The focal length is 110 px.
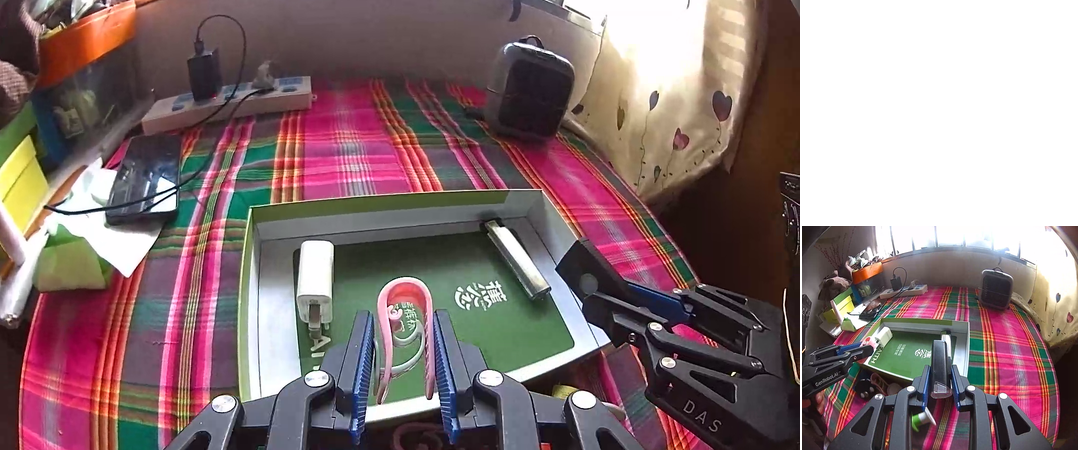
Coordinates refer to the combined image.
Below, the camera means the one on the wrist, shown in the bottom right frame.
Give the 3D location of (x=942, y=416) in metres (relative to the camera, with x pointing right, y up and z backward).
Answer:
(0.004, -0.115, -0.135)

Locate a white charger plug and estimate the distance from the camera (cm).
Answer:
(884, 335), 22.6 cm

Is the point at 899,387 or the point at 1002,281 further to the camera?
the point at 1002,281

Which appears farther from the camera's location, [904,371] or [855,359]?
[904,371]

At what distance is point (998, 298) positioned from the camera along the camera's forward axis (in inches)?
11.45

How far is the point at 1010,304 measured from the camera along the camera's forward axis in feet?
1.166

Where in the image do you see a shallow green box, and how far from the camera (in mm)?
[958,325], 235 mm

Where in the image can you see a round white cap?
[894,388]

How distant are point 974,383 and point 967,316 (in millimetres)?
201

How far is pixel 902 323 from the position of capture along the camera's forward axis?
26.7cm

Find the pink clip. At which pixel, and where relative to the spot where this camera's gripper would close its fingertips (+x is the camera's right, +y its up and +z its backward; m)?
(868, 341), offset (-0.121, 0.036, -0.021)

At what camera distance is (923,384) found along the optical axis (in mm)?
85

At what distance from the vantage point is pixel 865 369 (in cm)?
19.4

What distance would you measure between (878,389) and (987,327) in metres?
0.287

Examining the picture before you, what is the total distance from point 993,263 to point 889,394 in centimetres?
60.6

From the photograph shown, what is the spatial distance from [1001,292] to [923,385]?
0.347 metres

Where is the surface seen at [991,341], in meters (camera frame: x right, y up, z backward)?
(0.123, 0.001, -0.228)

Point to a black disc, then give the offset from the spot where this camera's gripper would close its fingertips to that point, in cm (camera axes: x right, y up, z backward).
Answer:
[863, 386], offset (-14.0, -4.5, -1.5)

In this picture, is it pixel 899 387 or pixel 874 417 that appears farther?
pixel 899 387

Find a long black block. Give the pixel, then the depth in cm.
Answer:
(940, 362), 11.2 cm

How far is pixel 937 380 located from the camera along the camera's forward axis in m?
0.098

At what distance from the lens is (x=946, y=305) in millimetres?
349

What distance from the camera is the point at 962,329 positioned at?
0.789ft
